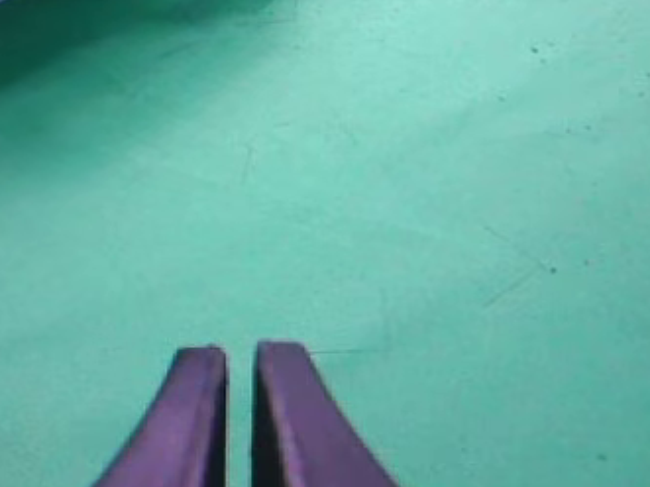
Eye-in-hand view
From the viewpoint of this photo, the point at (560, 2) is 47 cm away.
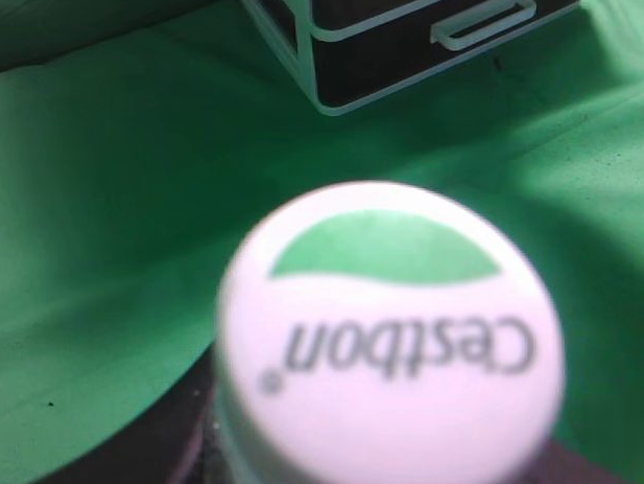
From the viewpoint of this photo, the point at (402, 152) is 49 cm away.
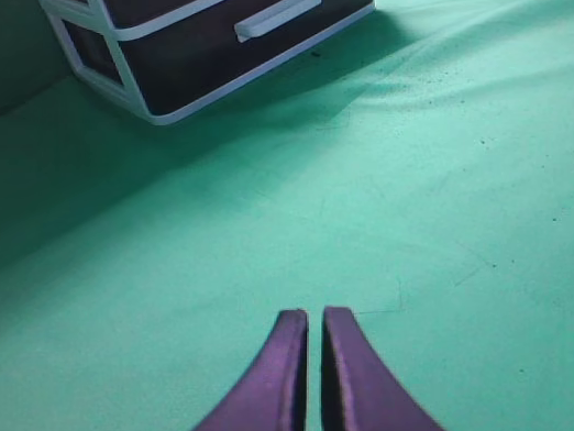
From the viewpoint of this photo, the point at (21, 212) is 49 cm away.
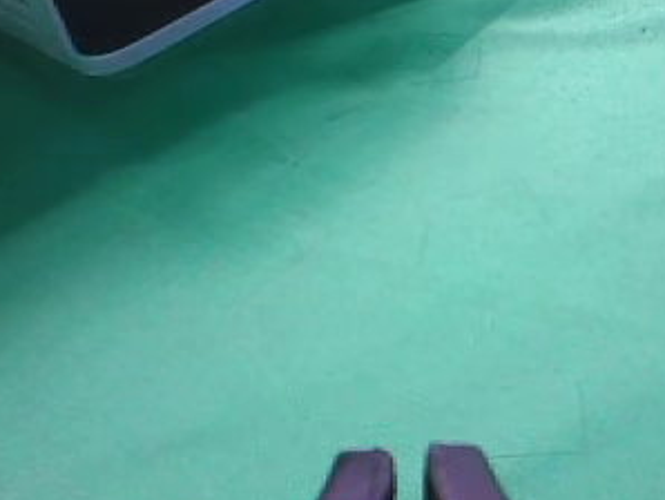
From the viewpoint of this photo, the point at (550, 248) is 39 cm away.
